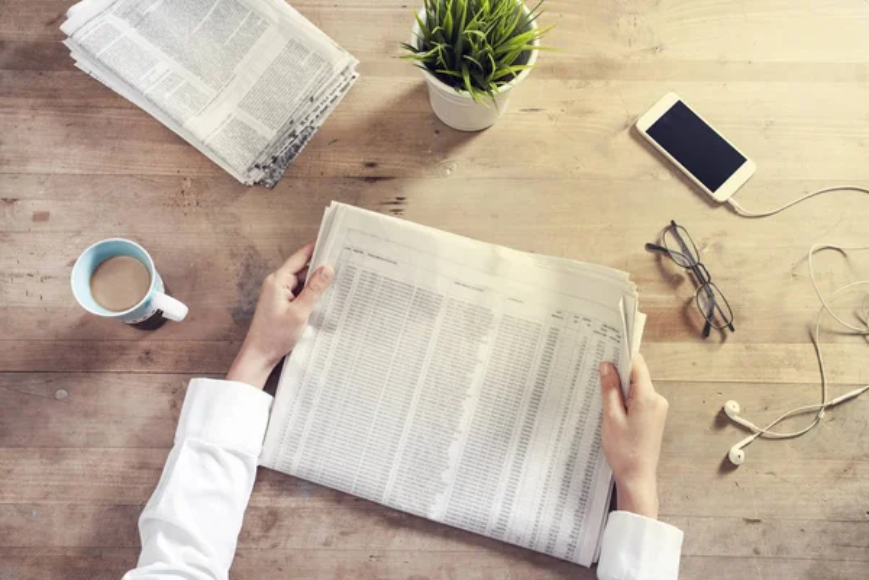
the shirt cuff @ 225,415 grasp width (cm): 8.5
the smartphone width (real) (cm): 5.6
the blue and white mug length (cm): 11.7
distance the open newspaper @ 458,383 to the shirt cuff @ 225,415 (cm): 23.3
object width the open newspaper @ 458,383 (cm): 33.6
